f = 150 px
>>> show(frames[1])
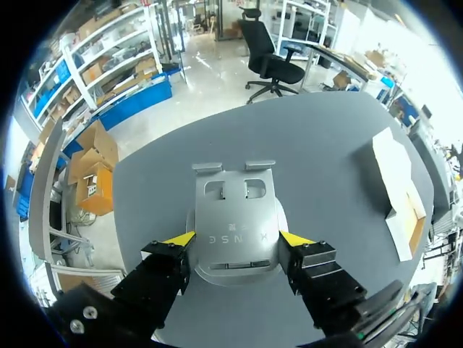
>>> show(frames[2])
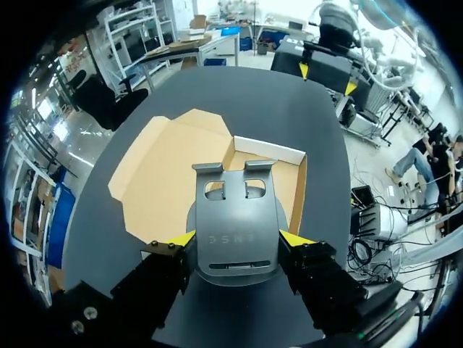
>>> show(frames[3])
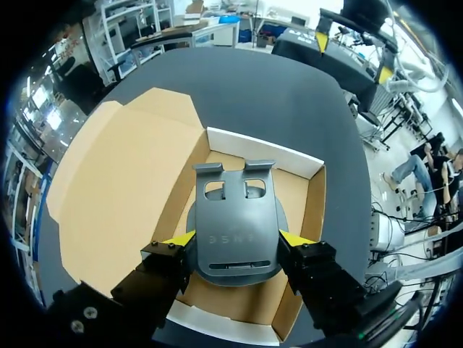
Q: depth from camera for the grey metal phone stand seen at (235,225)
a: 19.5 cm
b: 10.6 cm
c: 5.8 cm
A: b
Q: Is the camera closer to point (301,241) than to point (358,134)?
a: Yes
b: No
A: a
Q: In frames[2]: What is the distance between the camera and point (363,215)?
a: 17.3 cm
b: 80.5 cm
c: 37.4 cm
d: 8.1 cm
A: b
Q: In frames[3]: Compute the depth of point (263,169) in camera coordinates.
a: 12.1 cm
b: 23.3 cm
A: a
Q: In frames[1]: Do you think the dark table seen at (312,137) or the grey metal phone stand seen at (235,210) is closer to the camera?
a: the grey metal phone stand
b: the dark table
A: a
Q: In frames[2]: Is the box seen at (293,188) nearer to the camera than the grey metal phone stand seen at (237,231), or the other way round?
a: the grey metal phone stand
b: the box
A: a
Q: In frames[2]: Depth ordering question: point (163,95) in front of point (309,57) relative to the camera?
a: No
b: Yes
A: a
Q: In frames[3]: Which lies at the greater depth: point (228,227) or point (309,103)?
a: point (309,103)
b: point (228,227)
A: a
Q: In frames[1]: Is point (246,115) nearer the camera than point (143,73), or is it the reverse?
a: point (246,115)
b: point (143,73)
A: a
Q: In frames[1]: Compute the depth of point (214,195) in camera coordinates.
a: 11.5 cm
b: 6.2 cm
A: a
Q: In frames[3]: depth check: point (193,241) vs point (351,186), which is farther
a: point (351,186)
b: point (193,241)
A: a
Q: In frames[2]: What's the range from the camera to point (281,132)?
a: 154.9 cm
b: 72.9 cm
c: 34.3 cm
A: c
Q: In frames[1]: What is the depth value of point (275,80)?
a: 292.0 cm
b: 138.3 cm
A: b
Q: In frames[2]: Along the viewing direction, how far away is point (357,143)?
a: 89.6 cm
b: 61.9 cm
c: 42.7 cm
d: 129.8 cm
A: d
